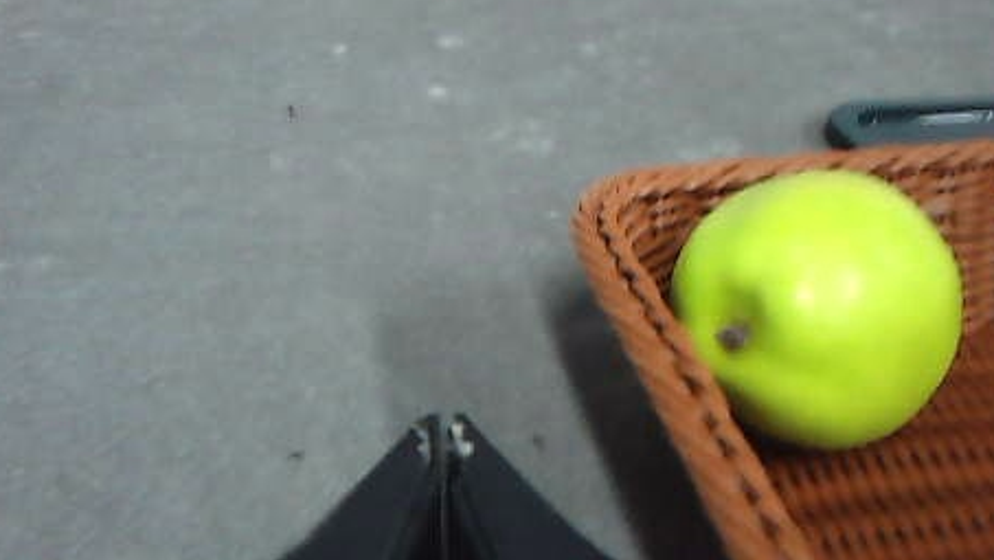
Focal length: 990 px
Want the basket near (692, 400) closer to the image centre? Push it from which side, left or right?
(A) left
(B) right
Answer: (B)
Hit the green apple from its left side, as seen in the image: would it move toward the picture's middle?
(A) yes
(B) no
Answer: (B)
